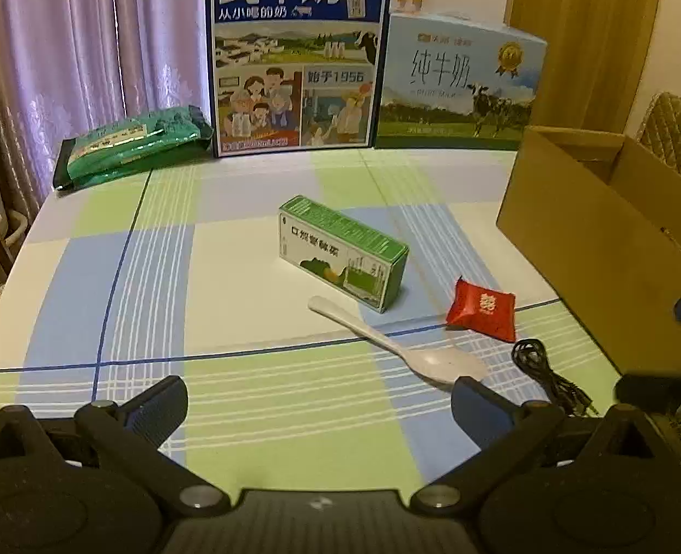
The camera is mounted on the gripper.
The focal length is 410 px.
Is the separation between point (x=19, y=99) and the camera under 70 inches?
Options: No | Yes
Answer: Yes
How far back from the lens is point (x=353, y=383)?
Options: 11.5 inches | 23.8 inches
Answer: 11.5 inches
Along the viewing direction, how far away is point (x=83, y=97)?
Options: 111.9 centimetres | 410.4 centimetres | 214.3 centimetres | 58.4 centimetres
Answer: 111.9 centimetres
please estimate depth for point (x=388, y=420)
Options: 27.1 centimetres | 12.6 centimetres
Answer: 27.1 centimetres
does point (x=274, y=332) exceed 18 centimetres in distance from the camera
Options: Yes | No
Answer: Yes
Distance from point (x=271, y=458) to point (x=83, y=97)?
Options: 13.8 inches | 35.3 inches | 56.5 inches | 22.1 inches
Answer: 56.5 inches
